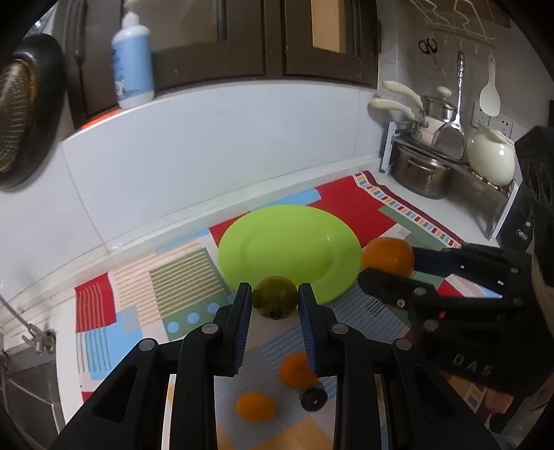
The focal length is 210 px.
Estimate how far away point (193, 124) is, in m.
0.263
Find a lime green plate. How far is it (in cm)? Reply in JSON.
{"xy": [287, 249], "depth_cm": 33.0}
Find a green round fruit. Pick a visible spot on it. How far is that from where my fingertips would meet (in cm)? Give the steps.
Where the fingertips would meet: at (274, 290), depth ≈ 13.1 cm
Green round fruit: at (275, 297), depth ≈ 11.0 cm
Forward = object depth − fingertip depth = 11.0 − 13.1 = -2.1 cm
Right of the fingertips ≈ 0.0 cm
Down from the fingertips ≈ -0.1 cm
Distance = √(forward² + right² + down²) = √((-2.1)² + 0.0² + (-0.1)²) = 2.1 cm
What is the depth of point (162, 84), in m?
0.244
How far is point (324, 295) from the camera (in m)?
0.253
